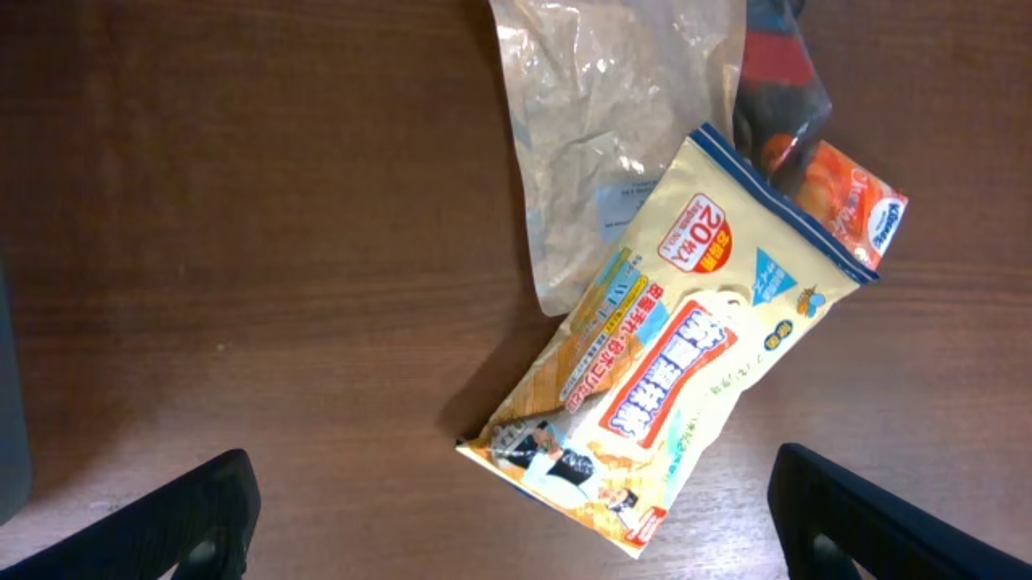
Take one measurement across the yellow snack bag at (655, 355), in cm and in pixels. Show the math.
Real size ~ 21.2 cm
Endpoints: (535, 495), (788, 201)
Apparent size = sqrt((788 - 535)**2 + (495 - 201)**2) = 388 px
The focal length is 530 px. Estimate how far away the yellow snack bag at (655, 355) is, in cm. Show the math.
Distance = focal length * real size / apparent size = 530 * 21.2 / 388 = 29.0 cm
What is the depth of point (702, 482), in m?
0.342
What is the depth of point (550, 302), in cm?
30.6
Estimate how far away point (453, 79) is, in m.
0.297
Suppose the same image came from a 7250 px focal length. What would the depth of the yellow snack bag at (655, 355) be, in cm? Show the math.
Distance = focal length * real size / apparent size = 7250 * 21.2 / 388 = 396.1 cm
